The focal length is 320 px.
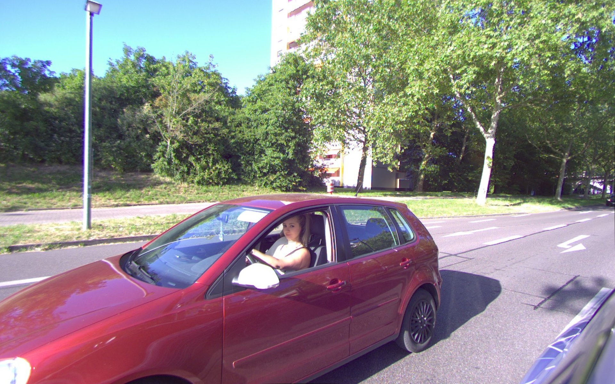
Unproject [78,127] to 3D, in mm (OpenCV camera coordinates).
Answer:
(-13076, -3431, 18487)

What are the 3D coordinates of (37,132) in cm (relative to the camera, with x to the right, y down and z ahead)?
(-1460, -298, 1745)

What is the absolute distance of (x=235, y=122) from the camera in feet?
74.2

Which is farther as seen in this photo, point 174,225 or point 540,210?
point 540,210

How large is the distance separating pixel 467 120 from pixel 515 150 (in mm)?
13733

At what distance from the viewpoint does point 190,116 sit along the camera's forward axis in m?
19.0

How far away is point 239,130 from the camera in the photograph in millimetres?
22278

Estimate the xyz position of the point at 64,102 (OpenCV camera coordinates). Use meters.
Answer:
(-15.20, -5.29, 20.24)

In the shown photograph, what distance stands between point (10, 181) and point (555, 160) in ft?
220

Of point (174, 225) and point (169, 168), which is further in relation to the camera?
point (169, 168)

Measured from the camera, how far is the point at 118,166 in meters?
18.2

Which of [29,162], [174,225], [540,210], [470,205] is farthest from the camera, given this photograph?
[540,210]

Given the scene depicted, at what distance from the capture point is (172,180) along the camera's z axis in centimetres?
1887

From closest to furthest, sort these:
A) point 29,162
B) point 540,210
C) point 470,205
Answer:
point 29,162 < point 470,205 < point 540,210

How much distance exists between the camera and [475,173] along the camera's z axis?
40459 mm

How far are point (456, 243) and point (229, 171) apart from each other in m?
15.7

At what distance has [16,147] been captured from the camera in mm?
17057

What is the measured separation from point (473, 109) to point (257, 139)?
15.5 meters

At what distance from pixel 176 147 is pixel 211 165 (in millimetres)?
2414

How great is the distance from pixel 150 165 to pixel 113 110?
16.9 ft

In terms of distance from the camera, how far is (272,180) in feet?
73.0

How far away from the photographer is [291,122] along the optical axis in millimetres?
23482
